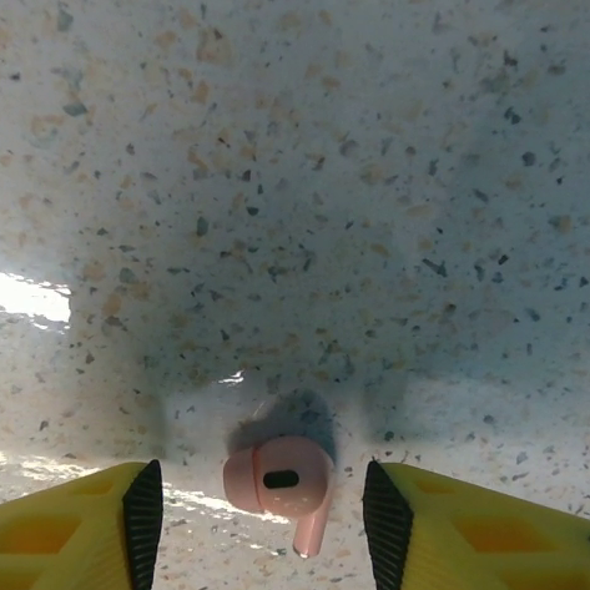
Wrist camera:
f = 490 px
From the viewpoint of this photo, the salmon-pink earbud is nine centimetres away.
